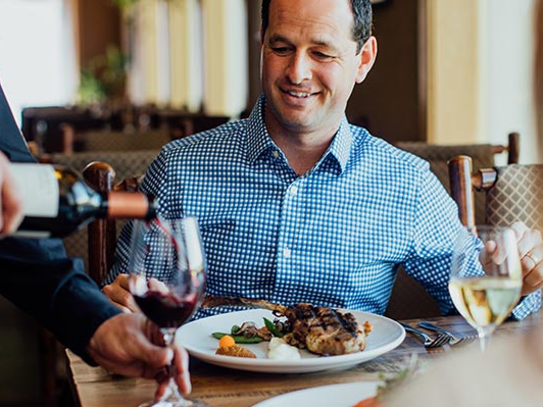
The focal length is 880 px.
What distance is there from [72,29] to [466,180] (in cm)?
1890

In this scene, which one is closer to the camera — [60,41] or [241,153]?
[241,153]

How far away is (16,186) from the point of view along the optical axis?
0.89 metres

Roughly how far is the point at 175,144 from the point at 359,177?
45 cm

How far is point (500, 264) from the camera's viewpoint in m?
1.22

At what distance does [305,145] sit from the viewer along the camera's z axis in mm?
2001

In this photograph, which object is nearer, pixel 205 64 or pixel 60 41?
pixel 205 64

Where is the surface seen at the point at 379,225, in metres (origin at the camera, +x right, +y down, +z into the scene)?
(0.24, 0.05, 1.98)

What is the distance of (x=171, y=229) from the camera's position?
3.58 feet

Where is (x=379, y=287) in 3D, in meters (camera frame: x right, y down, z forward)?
(0.24, 0.19, 1.98)

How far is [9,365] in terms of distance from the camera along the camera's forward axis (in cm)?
342

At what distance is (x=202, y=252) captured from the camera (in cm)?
112

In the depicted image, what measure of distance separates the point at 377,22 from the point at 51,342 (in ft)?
8.71

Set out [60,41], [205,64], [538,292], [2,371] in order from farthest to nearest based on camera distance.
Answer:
[60,41] > [205,64] > [2,371] > [538,292]

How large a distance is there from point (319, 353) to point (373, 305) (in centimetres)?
66

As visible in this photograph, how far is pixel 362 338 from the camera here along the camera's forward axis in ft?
4.44

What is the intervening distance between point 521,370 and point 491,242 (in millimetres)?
690

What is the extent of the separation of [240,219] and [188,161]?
0.65ft

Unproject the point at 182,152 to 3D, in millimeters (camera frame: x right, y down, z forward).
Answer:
(-208, -119, 2051)

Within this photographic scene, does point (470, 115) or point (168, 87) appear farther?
point (168, 87)

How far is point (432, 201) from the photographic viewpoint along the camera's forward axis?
203 centimetres

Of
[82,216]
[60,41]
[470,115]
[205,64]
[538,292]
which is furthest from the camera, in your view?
[60,41]

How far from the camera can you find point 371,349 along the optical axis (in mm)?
1346
